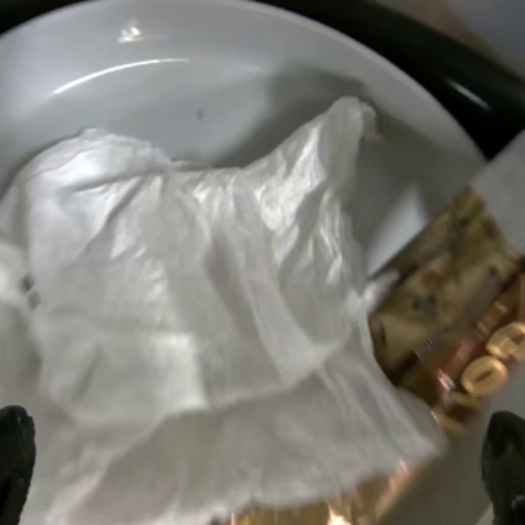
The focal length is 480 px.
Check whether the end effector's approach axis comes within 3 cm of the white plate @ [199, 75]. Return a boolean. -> false
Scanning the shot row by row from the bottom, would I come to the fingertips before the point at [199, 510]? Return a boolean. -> false
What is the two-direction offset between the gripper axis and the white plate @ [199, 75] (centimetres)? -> left by 1.6, up by 6.4
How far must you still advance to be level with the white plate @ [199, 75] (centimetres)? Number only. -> 6.9
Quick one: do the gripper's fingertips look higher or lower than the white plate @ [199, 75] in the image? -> lower
